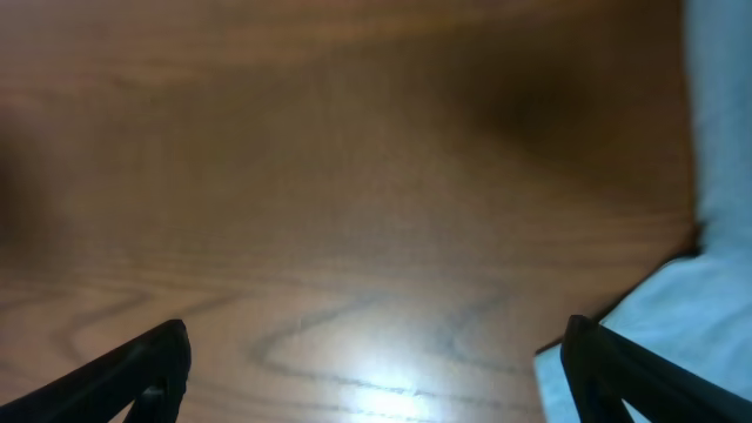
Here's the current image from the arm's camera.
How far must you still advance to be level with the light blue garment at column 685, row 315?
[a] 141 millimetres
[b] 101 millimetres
[b] 101 millimetres
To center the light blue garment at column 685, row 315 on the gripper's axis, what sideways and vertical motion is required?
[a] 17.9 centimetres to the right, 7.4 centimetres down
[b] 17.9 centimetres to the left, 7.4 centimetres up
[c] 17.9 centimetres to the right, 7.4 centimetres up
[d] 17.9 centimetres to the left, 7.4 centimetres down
[a] 17.9 centimetres to the right, 7.4 centimetres down
